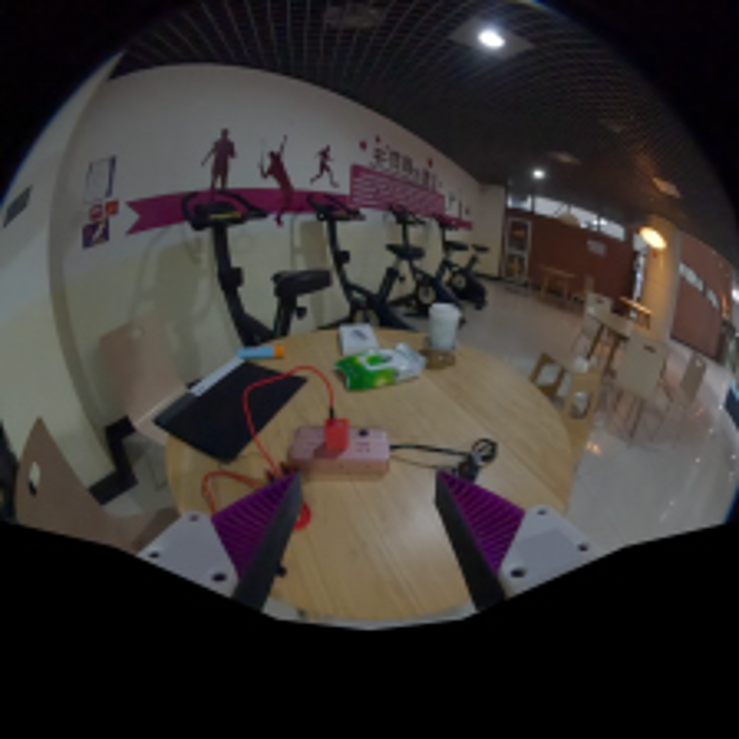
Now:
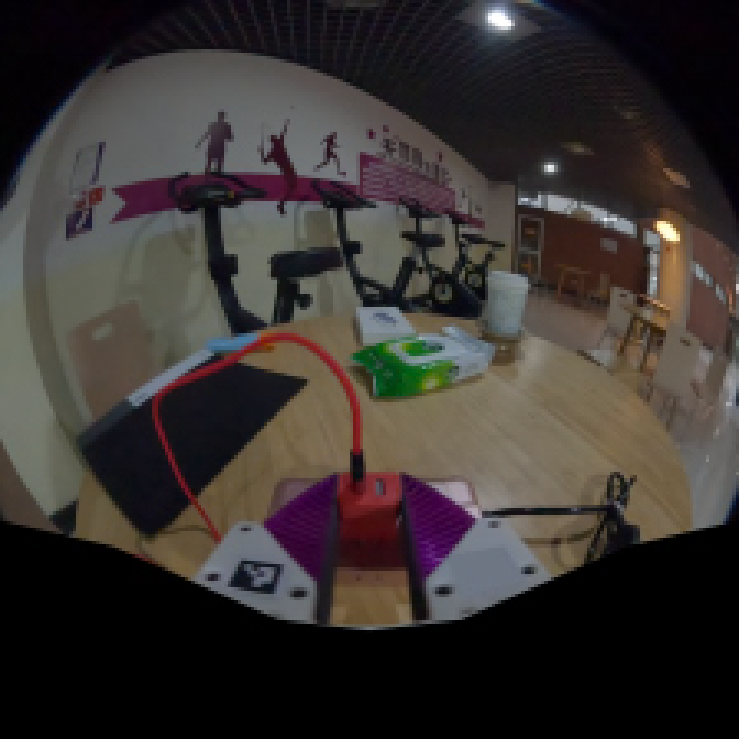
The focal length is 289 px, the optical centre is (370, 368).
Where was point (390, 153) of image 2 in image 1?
[381, 163]
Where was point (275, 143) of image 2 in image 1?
[274, 159]
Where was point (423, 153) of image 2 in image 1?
[413, 160]
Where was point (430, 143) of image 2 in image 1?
[421, 150]
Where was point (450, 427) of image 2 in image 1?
[388, 407]
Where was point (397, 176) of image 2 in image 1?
[387, 184]
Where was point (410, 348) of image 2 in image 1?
[371, 359]
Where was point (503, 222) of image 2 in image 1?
[491, 224]
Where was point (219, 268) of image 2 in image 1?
[227, 280]
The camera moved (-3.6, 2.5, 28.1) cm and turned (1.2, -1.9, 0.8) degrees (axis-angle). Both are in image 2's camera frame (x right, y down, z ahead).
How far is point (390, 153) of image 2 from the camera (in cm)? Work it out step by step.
In image 1: (381, 163)
Lens distortion: too large to triangulate
Depth ≈ 255.7 cm
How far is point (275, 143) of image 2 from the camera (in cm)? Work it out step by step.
In image 1: (274, 159)
Lens distortion: too large to triangulate
Depth ≈ 153.0 cm
